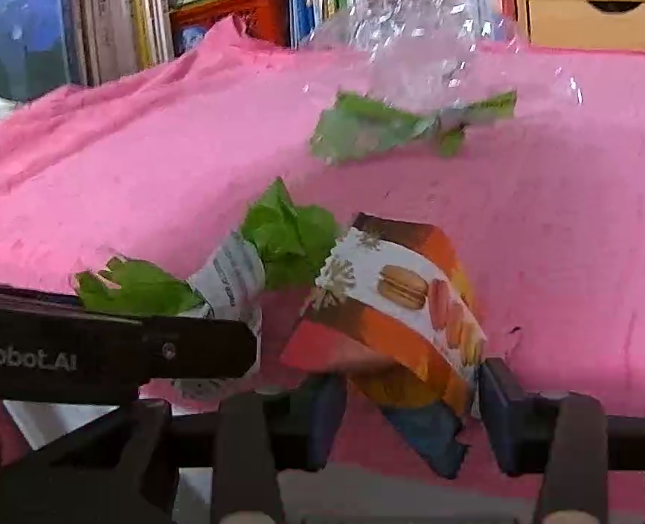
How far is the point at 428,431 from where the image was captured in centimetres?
12.3

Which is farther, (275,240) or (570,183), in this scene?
(570,183)

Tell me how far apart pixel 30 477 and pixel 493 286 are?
0.18m

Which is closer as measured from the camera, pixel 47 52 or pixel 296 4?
pixel 47 52

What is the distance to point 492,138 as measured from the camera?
358 millimetres

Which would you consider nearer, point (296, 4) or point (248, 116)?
point (248, 116)

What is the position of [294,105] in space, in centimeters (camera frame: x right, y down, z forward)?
(-3.1, -15.7, 54.6)

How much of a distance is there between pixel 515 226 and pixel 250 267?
0.12m

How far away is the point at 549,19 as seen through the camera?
637 mm

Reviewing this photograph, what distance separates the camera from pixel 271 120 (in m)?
0.50

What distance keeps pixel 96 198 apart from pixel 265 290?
0.25 meters

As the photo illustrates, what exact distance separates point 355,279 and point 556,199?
0.18m

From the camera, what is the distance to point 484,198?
10.92 inches

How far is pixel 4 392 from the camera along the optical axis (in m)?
0.10

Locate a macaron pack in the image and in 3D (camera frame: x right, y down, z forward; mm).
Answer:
(396, 325), at (16, 14, 118)

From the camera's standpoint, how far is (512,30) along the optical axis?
677 millimetres

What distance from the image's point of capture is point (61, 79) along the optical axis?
0.68 meters

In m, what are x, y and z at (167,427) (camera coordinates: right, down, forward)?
(-0.026, 0.027, 0.086)
